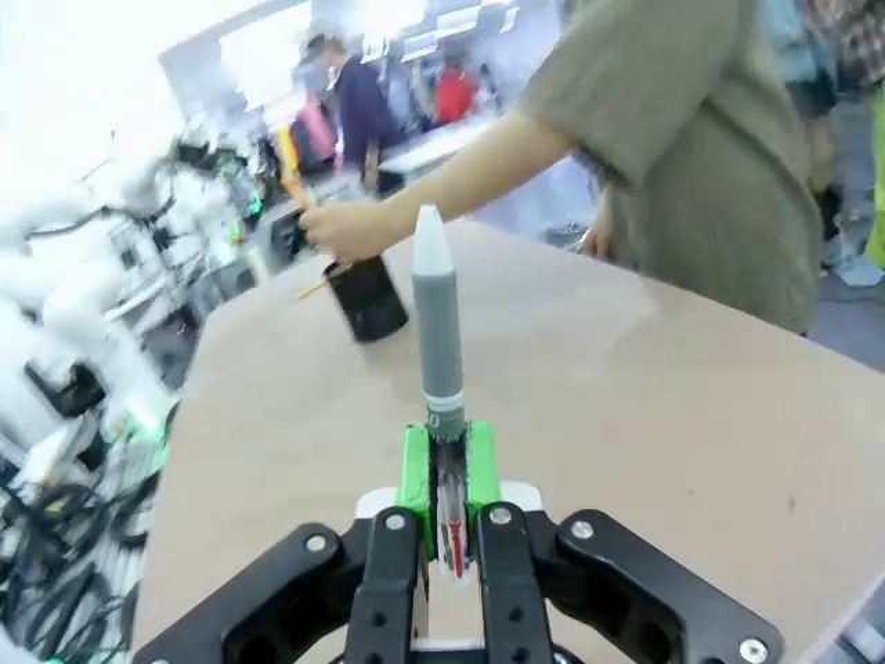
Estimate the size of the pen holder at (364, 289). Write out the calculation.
Actual size ≈ 9.7 cm
Opposite edges: (352, 266), (386, 335)
Size in pixels = sqrt((386 - 352)^2 + (335 - 266)^2) = 77 px
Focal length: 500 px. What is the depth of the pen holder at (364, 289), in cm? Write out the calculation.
Distance from the camera = focal length * actual size / size in pixels = 500 * 9.7 / 77 = 63.0 cm
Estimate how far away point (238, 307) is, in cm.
103.8
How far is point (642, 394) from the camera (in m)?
0.359
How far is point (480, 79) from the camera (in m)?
4.852
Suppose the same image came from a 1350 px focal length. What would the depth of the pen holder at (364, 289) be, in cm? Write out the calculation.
Distance from the camera = focal length * actual size / size in pixels = 1350 * 9.7 / 77 = 170.1 cm
